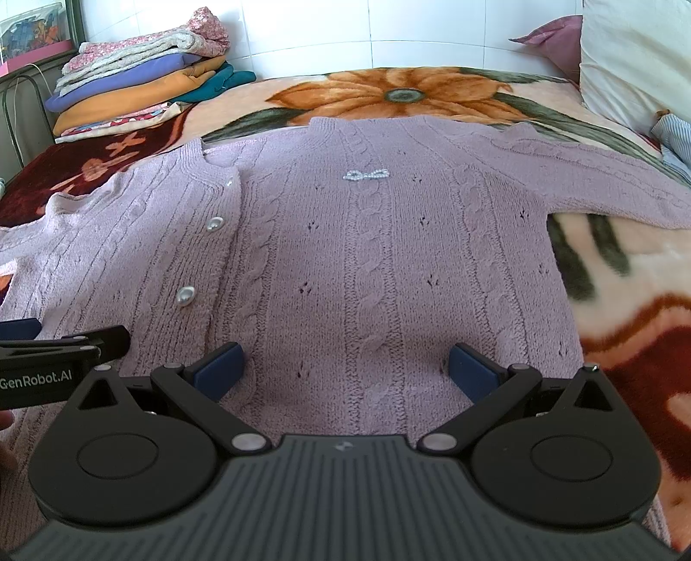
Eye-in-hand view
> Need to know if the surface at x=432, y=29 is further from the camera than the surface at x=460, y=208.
yes
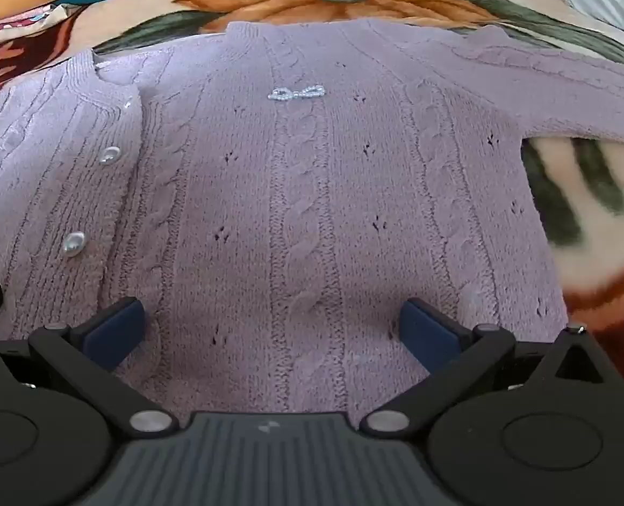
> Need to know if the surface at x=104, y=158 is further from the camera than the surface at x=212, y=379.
yes
